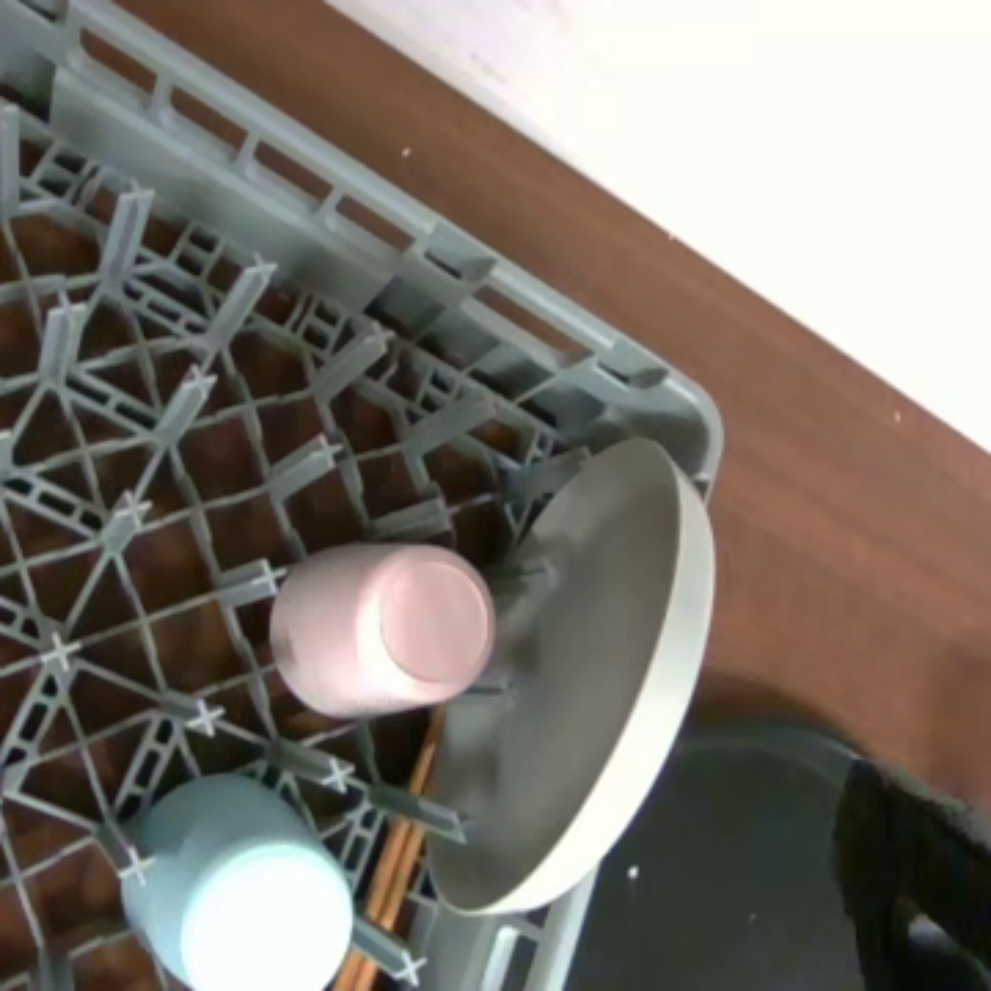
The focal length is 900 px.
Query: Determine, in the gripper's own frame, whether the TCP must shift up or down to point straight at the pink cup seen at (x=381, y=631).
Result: You'd move down.
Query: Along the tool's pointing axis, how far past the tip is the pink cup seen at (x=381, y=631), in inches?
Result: 7.7 in more.
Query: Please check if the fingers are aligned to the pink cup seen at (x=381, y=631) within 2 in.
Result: No.
